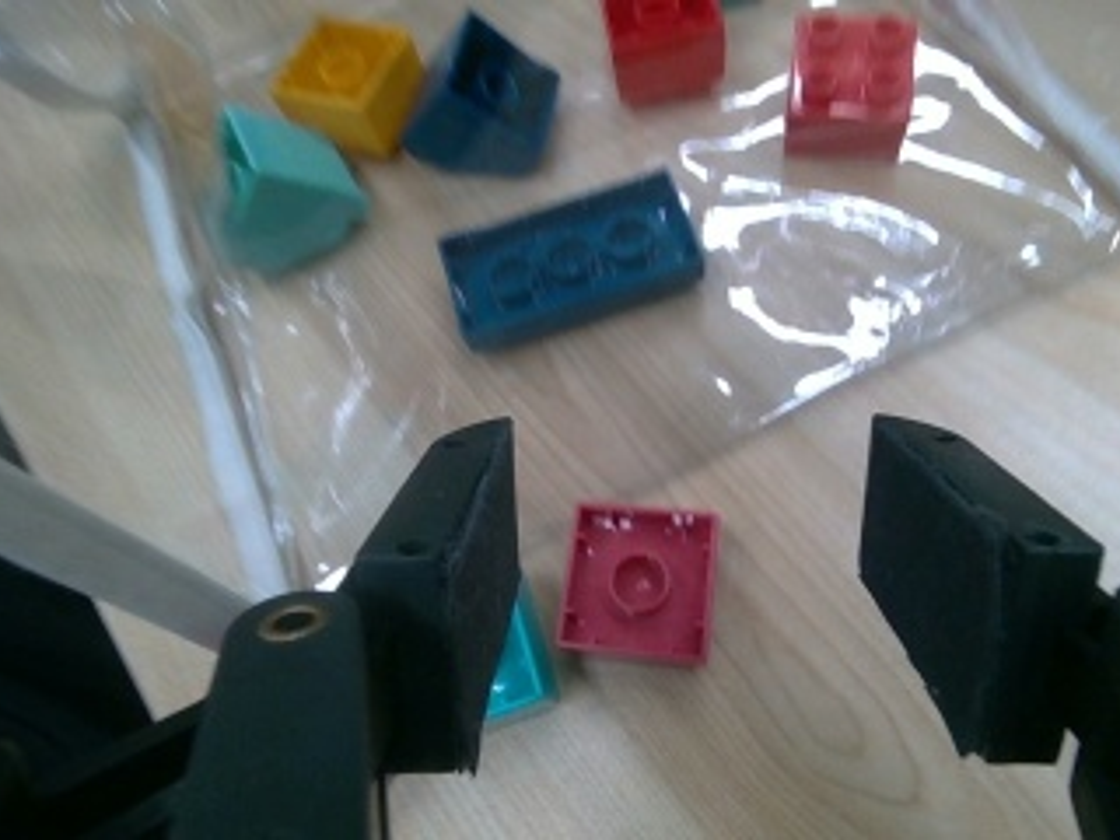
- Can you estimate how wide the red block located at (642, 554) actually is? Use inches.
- About 1.2 inches
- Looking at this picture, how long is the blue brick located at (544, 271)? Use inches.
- About 2.5 inches
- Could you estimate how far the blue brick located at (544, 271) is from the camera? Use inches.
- About 7.8 inches
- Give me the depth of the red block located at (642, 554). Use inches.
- About 6.4 inches
